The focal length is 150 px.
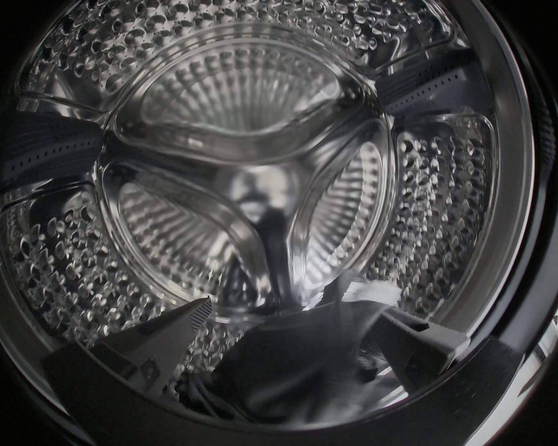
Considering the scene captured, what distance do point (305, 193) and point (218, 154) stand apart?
126 millimetres

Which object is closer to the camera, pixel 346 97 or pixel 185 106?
pixel 185 106

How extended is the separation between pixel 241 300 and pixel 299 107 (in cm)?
32.5

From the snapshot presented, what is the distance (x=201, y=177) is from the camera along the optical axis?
0.17 meters

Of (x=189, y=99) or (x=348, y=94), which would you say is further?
(x=348, y=94)

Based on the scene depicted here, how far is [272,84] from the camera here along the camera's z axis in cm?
15.7

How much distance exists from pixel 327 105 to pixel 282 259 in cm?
24.3

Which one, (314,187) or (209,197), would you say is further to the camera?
(314,187)

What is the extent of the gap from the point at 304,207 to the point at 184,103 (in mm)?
224

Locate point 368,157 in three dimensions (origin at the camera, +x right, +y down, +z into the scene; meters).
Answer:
(0.156, -0.113, 0.225)

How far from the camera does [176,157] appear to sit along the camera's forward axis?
157mm

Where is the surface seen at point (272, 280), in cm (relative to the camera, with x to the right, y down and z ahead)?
(-1.1, 9.9, 24.6)

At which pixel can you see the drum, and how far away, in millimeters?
(250,144), 169 millimeters

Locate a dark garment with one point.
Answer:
(302, 359)

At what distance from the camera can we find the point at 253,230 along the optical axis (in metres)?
0.20

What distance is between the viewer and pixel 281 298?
10.55 inches

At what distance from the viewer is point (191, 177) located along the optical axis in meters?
0.17

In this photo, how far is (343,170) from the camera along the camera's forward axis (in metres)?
0.22

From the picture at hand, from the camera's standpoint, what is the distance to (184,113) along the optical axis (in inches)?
5.93
